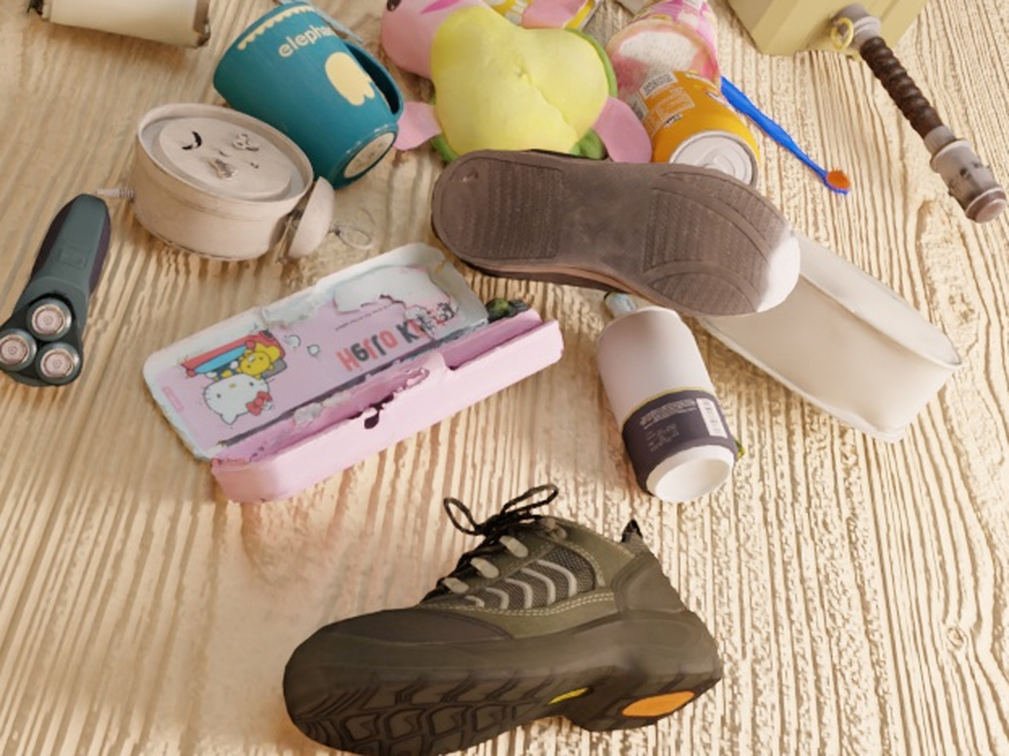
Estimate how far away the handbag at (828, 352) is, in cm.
106.9
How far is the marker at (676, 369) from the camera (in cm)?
99.2
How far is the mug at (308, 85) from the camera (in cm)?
97.7
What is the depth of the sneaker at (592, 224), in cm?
94.8
